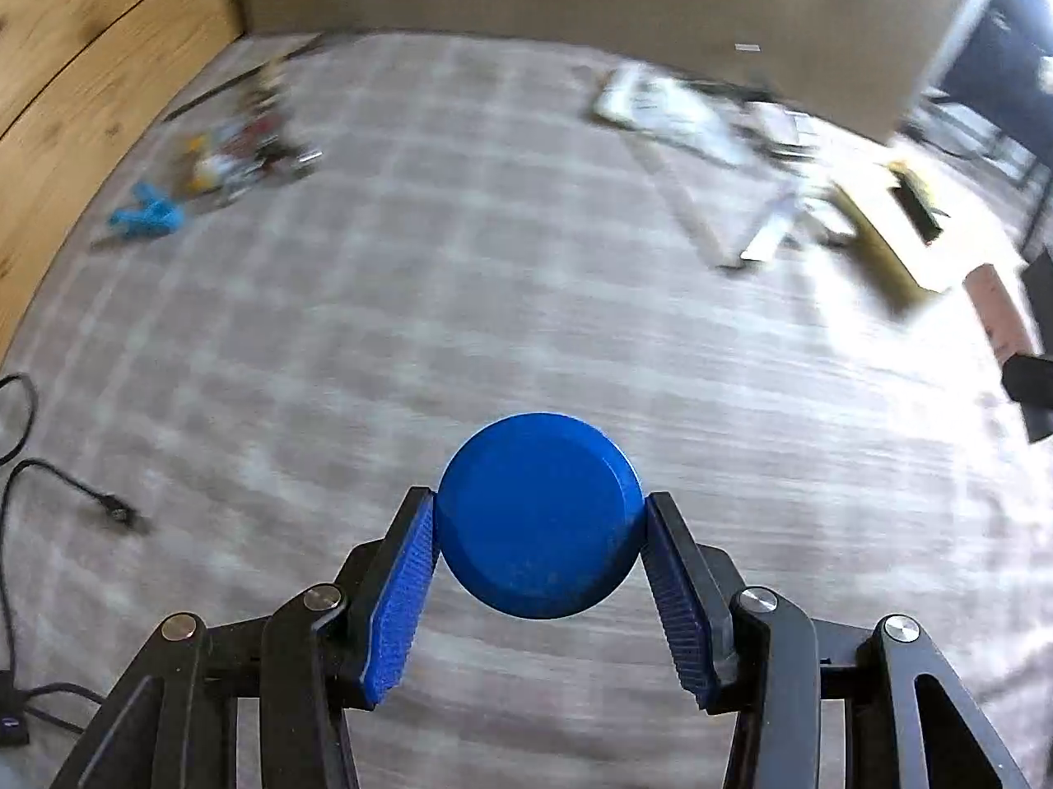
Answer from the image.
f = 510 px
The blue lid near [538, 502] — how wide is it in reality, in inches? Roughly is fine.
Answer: 2
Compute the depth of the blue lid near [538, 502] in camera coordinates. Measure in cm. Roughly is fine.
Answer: 10
